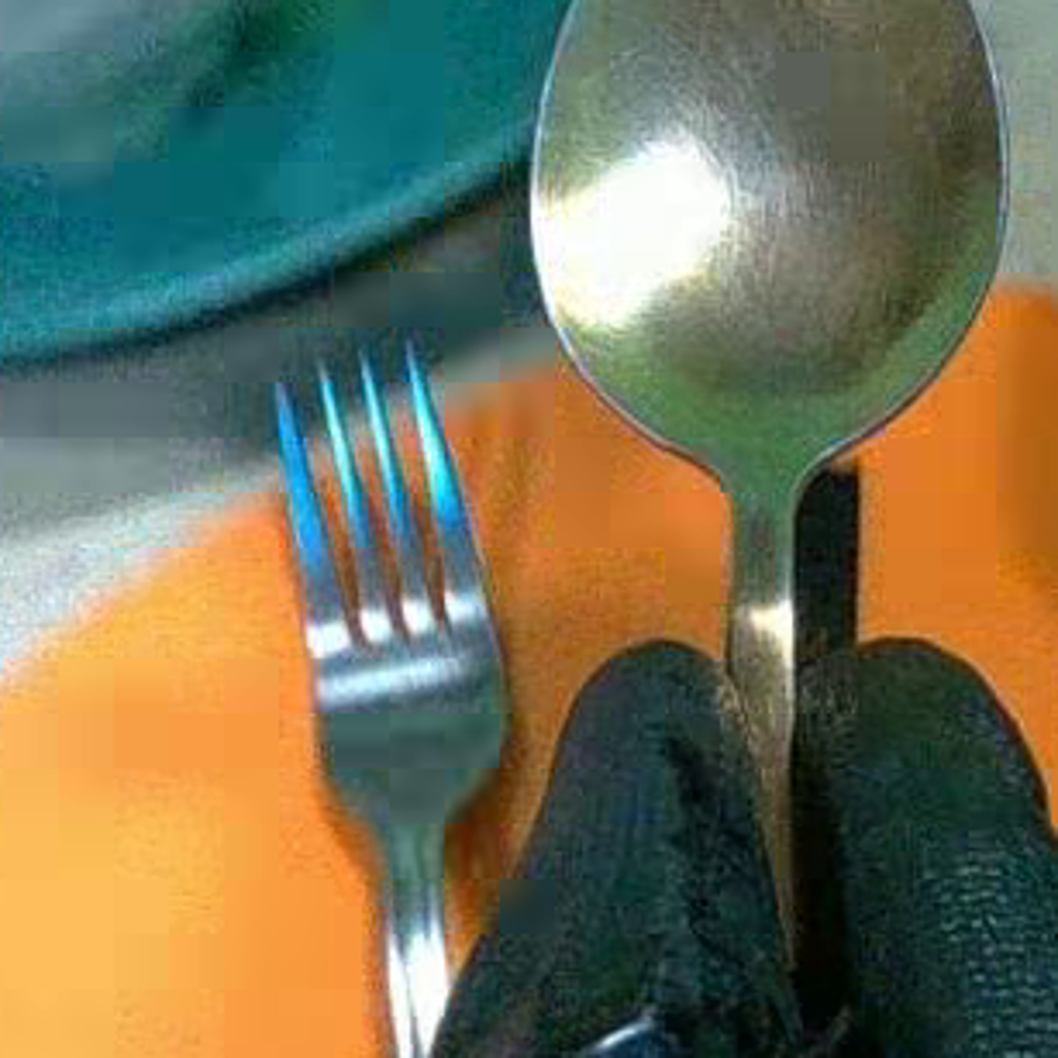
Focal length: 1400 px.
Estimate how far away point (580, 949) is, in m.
0.064
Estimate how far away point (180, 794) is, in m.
0.175
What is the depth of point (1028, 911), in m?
0.067
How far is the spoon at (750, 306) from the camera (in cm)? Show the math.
Physical size ≈ 3.9 cm
Opposite edges: (531, 225), (935, 376)
Size in the image = √((935 - 531)² + (376 - 225)²) = 431 px
Distance = focal length · physical size / size in the image = 1400 · 3.9 / 431 = 12.7 cm
